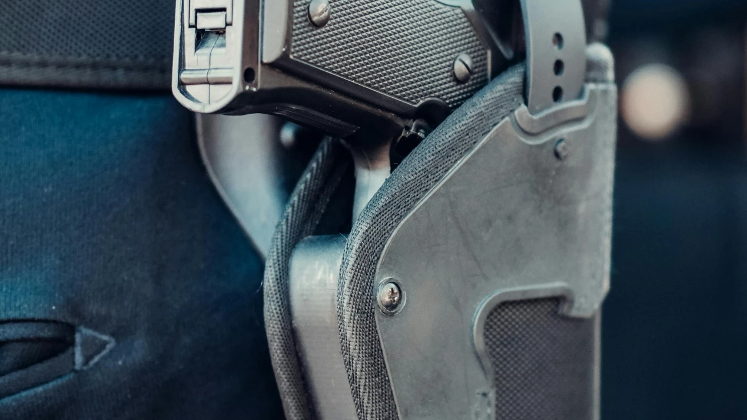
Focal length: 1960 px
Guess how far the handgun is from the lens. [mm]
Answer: about 630 millimetres
